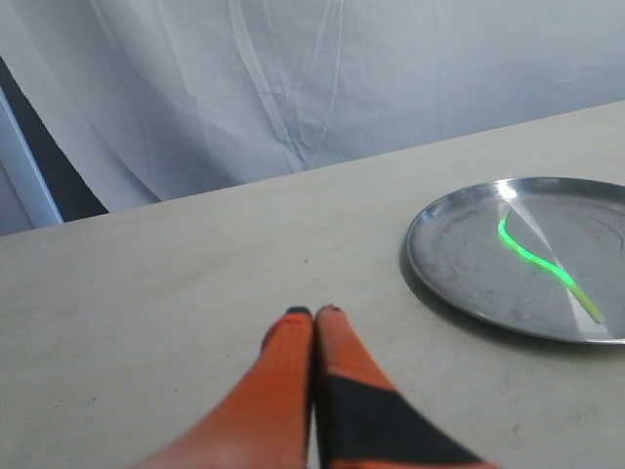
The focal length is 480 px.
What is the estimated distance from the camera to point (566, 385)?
32.1 centimetres

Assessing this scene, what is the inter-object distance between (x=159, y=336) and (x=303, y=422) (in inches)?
15.35

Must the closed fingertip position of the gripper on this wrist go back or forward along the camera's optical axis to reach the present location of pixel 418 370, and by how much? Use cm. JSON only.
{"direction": "forward", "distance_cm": 22.9}

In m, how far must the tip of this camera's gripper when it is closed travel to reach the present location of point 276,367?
0.035

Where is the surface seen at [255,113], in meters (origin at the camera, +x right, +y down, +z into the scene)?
(-0.097, -0.172, 0.832)

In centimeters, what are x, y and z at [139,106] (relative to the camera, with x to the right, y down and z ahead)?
(-29.3, -18.2, 82.3)

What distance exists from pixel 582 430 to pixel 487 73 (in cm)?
66.9

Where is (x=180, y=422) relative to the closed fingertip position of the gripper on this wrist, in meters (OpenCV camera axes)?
(-0.094, 0.116, 0.223)

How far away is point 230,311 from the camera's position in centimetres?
44.3

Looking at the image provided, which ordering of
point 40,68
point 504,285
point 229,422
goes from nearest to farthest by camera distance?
point 229,422 < point 504,285 < point 40,68

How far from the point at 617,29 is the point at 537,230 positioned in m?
0.574

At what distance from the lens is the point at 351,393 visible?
0.079m

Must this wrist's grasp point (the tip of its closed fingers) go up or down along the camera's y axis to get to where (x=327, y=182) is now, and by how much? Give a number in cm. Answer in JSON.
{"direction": "up", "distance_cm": 7.4}

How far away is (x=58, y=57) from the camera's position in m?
0.787

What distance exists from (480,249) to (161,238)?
369mm

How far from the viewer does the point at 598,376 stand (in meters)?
0.324

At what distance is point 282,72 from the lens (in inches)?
31.81

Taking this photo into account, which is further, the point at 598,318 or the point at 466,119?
the point at 466,119

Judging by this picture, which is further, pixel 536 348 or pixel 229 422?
pixel 536 348

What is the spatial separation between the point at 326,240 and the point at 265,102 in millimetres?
386

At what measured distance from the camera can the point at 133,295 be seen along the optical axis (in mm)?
493

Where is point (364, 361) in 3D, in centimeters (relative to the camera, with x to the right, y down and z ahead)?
(1.0, 2.8, 9.0)

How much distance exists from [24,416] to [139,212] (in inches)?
13.42

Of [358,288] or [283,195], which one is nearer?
[358,288]

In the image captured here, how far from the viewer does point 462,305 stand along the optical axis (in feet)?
1.270

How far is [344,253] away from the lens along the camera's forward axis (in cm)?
49.7

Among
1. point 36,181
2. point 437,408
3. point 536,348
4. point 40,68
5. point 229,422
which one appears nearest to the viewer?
point 229,422
